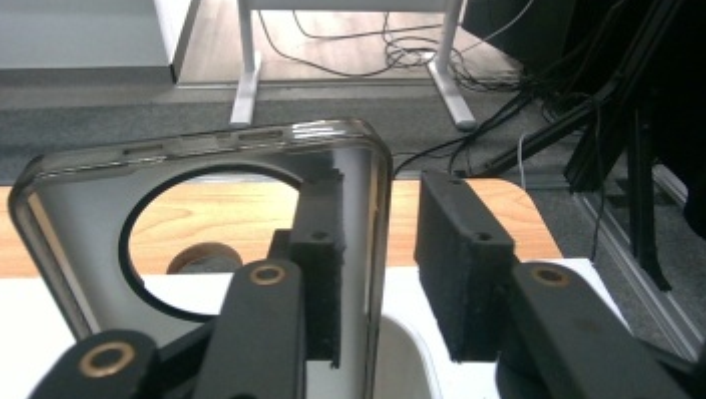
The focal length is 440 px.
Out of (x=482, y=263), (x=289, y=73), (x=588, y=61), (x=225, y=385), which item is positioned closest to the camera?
(x=225, y=385)

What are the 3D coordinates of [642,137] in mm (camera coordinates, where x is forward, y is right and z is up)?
(1121, 737, 159)

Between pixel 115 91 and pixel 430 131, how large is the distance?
45.82 inches

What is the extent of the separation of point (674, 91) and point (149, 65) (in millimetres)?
1647

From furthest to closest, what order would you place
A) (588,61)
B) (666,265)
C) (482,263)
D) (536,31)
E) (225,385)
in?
(536,31)
(588,61)
(666,265)
(482,263)
(225,385)

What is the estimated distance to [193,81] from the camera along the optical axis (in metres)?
1.654

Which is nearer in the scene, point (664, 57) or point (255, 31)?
point (664, 57)

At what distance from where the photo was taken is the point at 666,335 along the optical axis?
1028 millimetres

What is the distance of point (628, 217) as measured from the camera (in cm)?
128.5

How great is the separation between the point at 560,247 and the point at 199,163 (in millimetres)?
1239

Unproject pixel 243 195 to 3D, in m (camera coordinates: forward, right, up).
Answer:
(0.340, -0.086, 0.003)

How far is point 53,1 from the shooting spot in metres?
1.367

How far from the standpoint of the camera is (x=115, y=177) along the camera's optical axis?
0.079 m

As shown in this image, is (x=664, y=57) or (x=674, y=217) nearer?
(x=664, y=57)

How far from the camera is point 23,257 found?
0.937ft

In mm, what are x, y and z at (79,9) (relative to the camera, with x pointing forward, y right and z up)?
(1400, -916, 637)

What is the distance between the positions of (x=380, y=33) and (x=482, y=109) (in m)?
0.689

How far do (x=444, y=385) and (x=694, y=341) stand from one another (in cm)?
110.2

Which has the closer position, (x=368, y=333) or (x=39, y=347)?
(x=368, y=333)

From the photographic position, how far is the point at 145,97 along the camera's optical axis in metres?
1.565

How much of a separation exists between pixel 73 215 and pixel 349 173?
0.054 meters

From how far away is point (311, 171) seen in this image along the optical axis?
88mm

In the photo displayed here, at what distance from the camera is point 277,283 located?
67 millimetres
